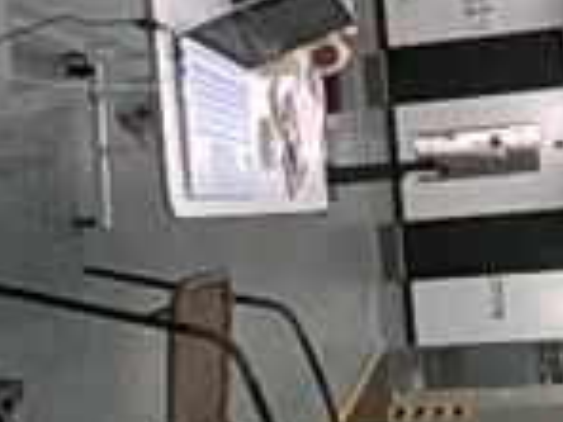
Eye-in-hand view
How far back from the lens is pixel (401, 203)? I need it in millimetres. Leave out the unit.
8965
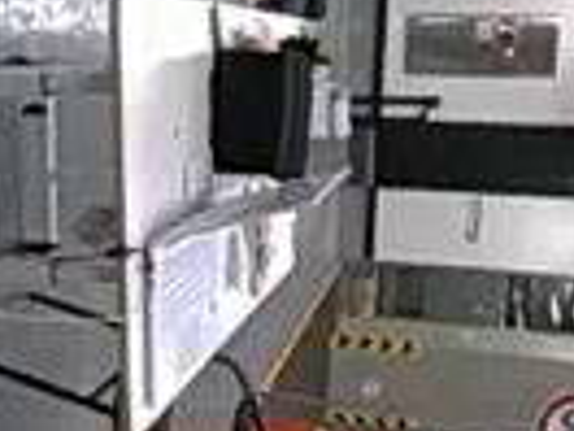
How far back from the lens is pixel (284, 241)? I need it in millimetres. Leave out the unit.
2220
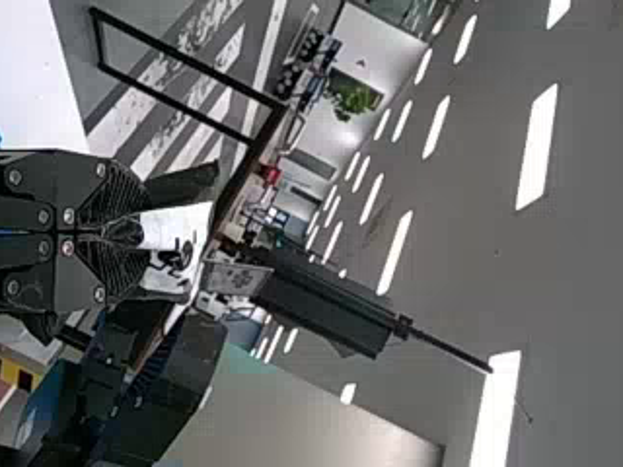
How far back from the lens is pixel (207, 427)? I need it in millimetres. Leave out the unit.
2369
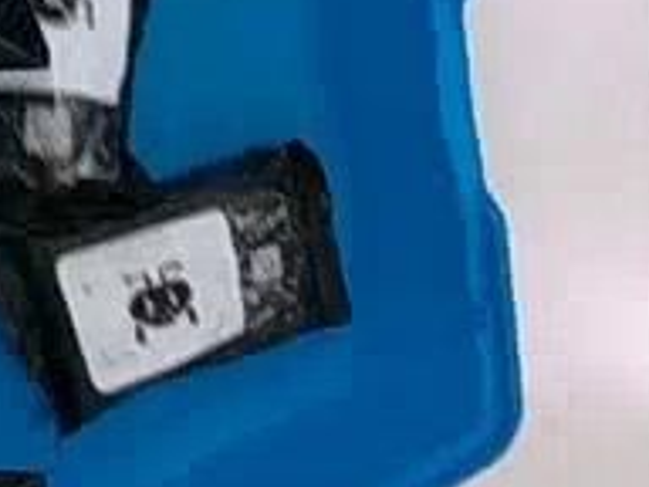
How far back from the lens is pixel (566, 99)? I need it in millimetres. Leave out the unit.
402
